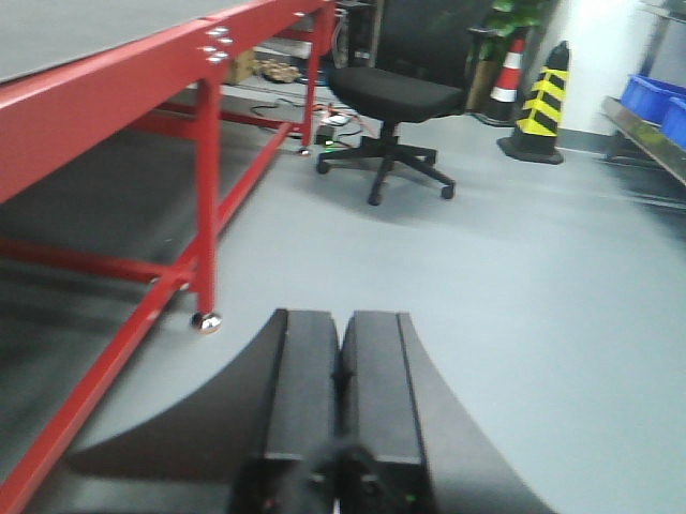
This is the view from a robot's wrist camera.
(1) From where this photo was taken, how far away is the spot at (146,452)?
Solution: Approx. 7.3 cm
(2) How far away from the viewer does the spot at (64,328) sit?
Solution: Approx. 136.5 cm
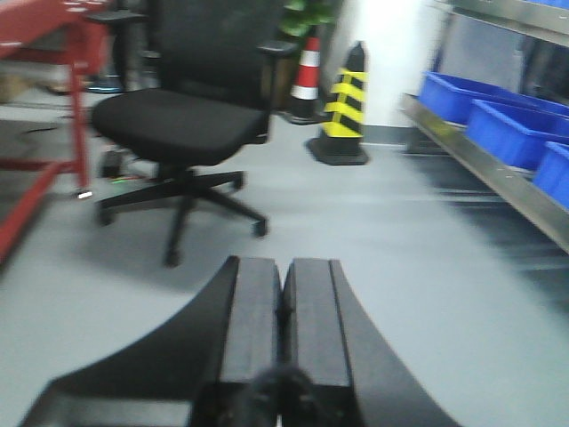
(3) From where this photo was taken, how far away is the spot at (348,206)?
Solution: Approx. 200.1 cm
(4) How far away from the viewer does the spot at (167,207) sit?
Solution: Approx. 178.9 cm
